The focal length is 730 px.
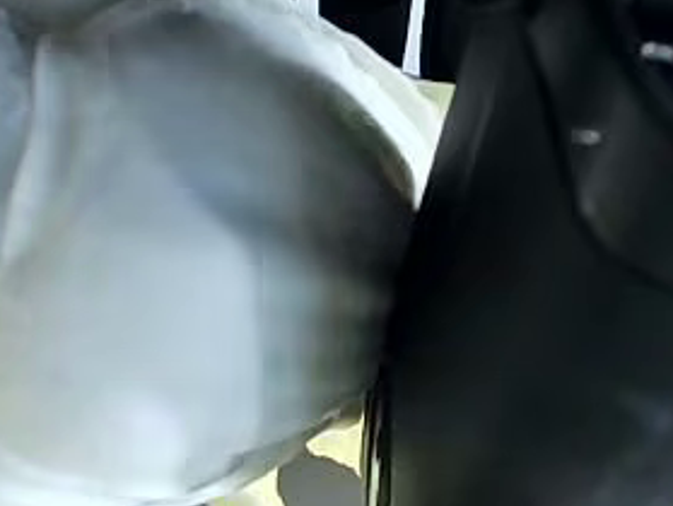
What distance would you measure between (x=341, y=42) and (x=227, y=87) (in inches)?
0.76

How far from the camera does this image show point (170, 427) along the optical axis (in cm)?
7.4

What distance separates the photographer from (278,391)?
0.246 ft

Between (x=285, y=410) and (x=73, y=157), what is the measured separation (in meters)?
0.033

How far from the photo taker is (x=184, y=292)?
70 mm

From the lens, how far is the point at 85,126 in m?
0.067

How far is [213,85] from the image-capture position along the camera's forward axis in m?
0.069

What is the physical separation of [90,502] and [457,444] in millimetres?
39

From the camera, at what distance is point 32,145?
0.219 feet

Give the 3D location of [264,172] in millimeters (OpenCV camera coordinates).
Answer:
(-7, -8, 71)

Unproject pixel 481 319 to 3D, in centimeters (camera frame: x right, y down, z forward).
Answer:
(1.2, 0.6, 6.4)

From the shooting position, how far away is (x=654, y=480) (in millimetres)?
66

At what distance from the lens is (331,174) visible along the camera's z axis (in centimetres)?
7.4

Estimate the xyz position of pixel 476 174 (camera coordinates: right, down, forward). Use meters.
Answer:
(0.012, -0.006, 0.061)

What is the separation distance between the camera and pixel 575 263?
2.15 inches

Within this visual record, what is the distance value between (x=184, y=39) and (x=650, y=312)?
46 millimetres
